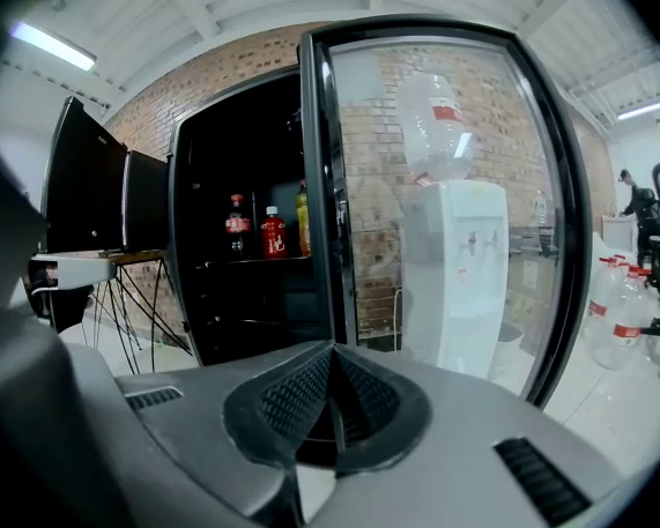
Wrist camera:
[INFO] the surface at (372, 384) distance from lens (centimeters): 6.9
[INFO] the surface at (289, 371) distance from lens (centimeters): 7.2
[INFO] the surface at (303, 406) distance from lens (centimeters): 7.9
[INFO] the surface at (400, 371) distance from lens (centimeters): 6.7
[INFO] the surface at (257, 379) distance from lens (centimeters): 6.2
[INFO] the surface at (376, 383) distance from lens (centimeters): 6.7
